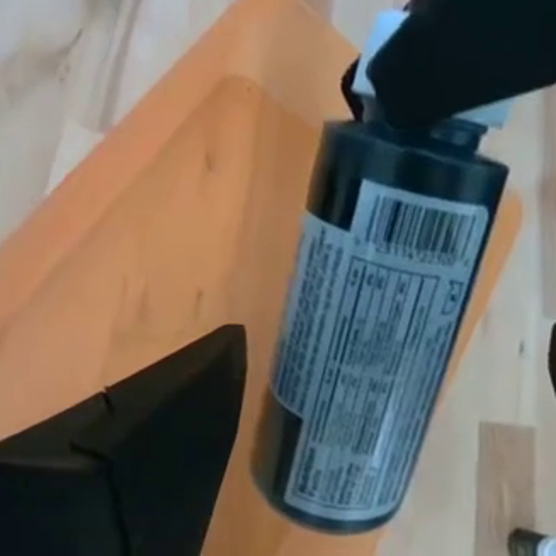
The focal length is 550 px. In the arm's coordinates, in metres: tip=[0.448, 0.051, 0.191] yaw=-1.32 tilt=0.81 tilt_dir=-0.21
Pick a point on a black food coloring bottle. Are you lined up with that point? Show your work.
Black food coloring bottle: pixel (383, 335)
Spot straight below the gripper: (403, 351)
Offset right in the image ≈ -0.010 m
Offset up in the image ≈ 0.001 m
Image right, in the arm's axes = (cos(yaw), sin(yaw)) = (cos(-1.32), sin(-1.32)) = (0.248, -0.969)
Image up, in the arm's axes = (-sin(yaw), cos(yaw)) = (0.969, 0.248)
Move = offset right × image right + offset up × image up = -0.010 × (0.248, -0.969) + 0.001 × (0.969, 0.248) = (-0.002, 0.010) m
Target = tip + move = (0.448, 0.051) + (-0.002, 0.010) = (0.446, 0.061) m
Distance to move = √((-0.002)² + 0.010²) = 0.010 m
Lined up (within 0.02 m)? 0.010 < 0.02, so yes
